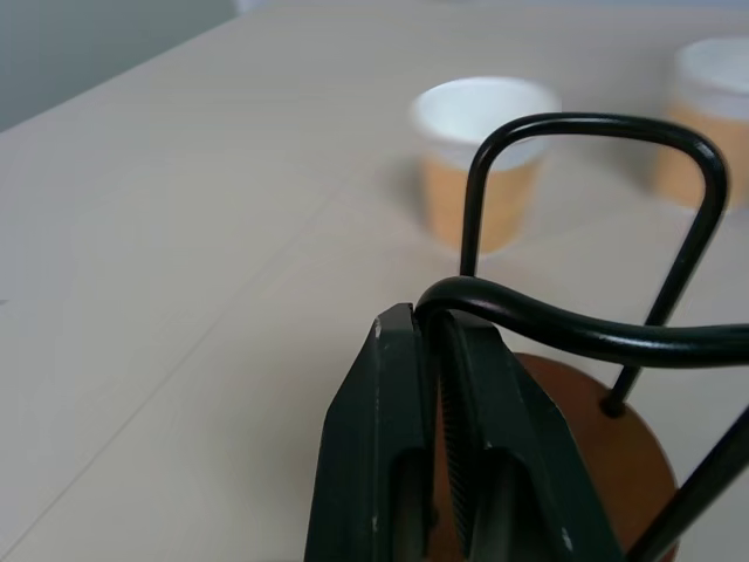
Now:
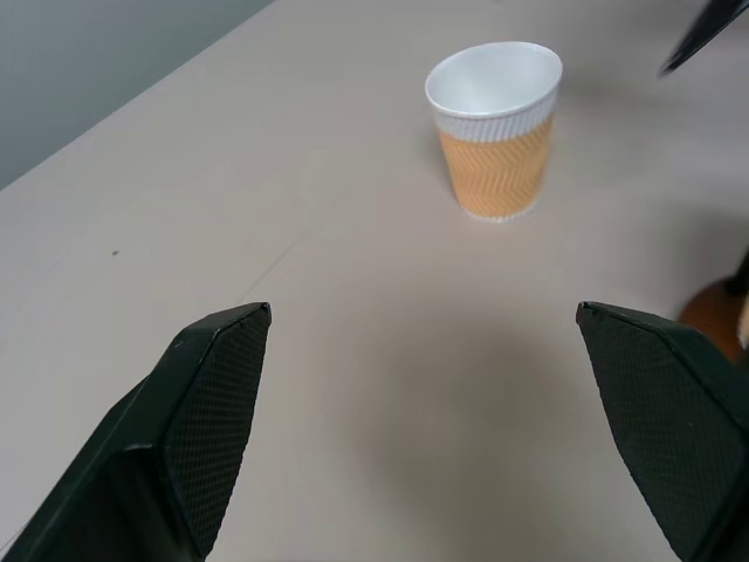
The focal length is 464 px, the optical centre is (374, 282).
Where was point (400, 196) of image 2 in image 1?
[368, 236]
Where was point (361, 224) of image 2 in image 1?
[328, 267]
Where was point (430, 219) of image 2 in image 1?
[405, 259]
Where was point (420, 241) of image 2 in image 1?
[399, 283]
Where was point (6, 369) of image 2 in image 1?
out of view
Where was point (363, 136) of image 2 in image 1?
[314, 177]
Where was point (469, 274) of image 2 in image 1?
hidden
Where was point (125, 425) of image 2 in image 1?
on the gripper
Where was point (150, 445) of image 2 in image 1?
on the gripper
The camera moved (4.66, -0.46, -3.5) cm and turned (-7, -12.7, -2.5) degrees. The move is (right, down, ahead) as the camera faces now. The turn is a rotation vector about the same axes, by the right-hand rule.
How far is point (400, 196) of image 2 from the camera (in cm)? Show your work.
Match in image 1: (368, 236)
Lens distortion: small
Without the rotation = (368, 236) rotated by (7, 12.7, 2.5) degrees = (477, 178)
Parallax in x = 477 - 400 = 77 px
Pixels from centre = 477 - 374 = 103 px
Depth = (focal length * move right - pixels from centre * move ahead) / parallax = (464 * 4.66 - 103 * (-3.5)) / 77 = (2162.24 - (-360.5)) / 77 = 2522.74 / 77 = 32.8 cm
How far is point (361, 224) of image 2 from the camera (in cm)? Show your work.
Match in image 1: (328, 267)
Lens distortion: small
Without the rotation = (328, 267) rotated by (7, 12.7, 2.5) degrees = (433, 210)
Parallax in x = 433 - 361 = 72 px
Pixels from centre = 433 - 374 = 59 px
Depth = (focal length * move right - pixels from centre * move ahead) / parallax = (464 * 4.66 - 59 * (-3.5)) / 72 = (2162.24 - (-206.5)) / 72 = 2368.74 / 72 = 32.9 cm
